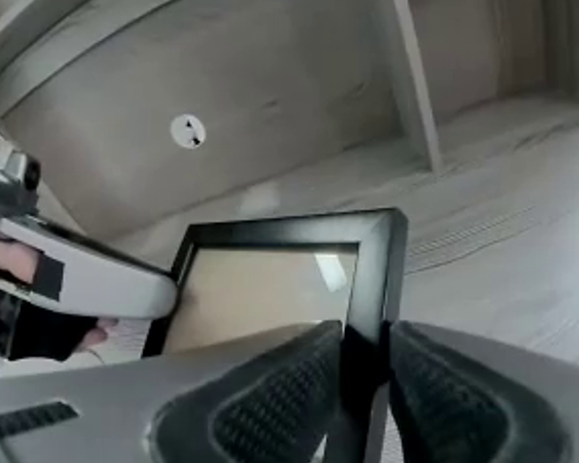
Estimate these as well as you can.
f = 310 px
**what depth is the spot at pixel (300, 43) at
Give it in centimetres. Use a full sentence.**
From the look of it, the spot at pixel (300, 43) is 34.6 centimetres from the camera.

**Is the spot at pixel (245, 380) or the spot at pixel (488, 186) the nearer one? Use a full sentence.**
Measured from the camera, the closer of the spot at pixel (245, 380) and the spot at pixel (488, 186) is the spot at pixel (245, 380).

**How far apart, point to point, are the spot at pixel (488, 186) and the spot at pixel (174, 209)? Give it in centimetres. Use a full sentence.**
The spot at pixel (174, 209) lies at a distance from the spot at pixel (488, 186) of about 47.4 centimetres.

